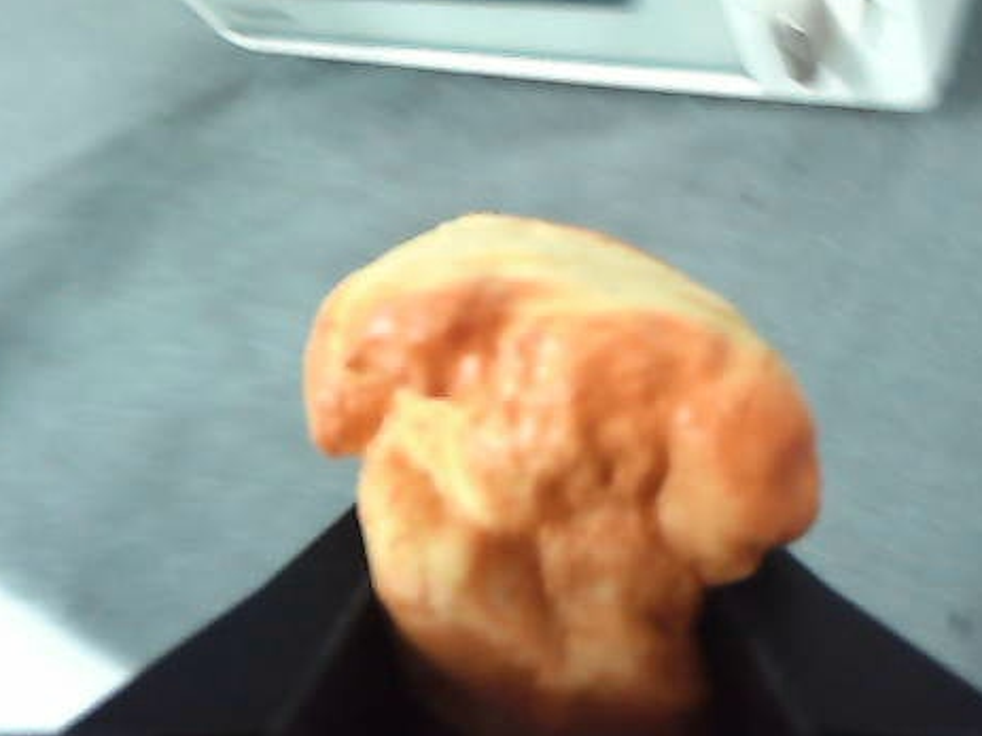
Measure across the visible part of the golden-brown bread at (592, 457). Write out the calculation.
Actual size ≈ 4.2 cm
Edge pixels: (374, 582), (776, 352)
Size in pixels = √((776 - 374)² + (582 - 352)²) = 463 px
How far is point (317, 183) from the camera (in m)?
0.480
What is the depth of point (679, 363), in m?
0.083
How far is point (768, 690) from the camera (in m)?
0.072
